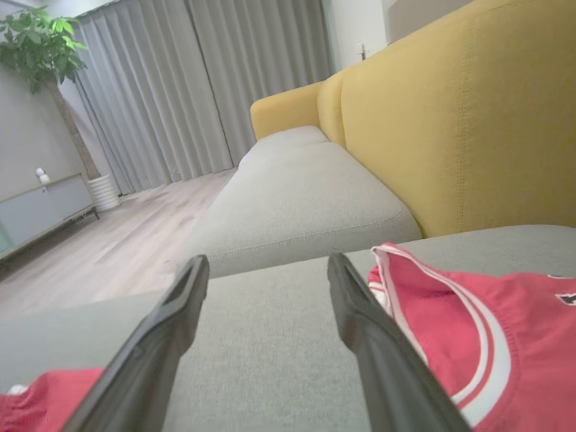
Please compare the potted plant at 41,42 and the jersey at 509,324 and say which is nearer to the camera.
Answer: jersey
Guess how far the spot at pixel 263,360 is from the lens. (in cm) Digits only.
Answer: 26
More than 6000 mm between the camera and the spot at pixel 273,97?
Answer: No
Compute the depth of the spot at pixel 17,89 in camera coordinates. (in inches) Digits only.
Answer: 104
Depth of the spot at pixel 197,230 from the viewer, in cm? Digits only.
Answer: 77
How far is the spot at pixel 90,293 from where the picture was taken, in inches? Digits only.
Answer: 53
